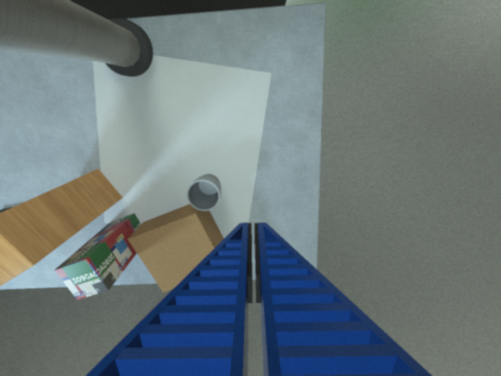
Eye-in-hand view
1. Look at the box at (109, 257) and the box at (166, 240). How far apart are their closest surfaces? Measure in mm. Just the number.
7
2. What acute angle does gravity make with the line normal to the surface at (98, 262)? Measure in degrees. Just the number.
90
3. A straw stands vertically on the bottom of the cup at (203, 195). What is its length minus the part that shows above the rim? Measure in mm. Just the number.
61
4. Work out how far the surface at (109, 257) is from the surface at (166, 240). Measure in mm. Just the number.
102
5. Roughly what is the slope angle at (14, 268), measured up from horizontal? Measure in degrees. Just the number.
0
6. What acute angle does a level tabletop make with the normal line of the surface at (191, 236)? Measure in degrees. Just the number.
90
